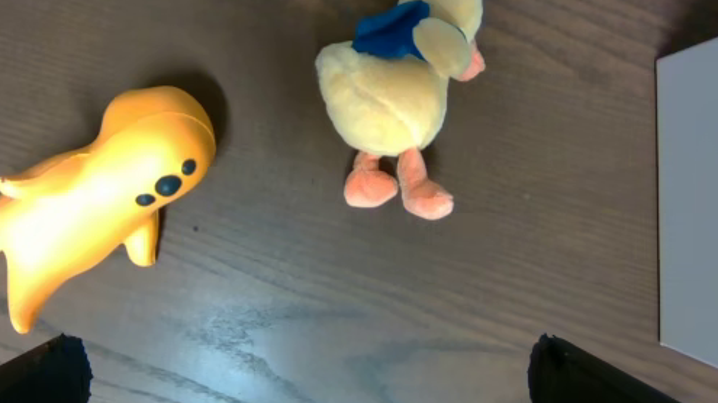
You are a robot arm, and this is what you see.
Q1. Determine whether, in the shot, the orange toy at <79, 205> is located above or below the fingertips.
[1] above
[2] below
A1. [1] above

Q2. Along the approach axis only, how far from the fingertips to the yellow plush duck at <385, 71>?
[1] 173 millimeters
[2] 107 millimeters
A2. [1] 173 millimeters

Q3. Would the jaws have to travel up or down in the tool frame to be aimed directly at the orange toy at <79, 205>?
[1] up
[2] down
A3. [2] down

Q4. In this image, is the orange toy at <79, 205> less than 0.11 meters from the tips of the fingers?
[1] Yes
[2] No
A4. [2] No

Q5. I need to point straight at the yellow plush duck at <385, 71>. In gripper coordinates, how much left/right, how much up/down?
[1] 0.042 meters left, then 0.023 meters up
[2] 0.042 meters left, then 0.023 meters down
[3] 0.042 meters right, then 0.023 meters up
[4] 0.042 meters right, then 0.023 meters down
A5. [3] 0.042 meters right, then 0.023 meters up

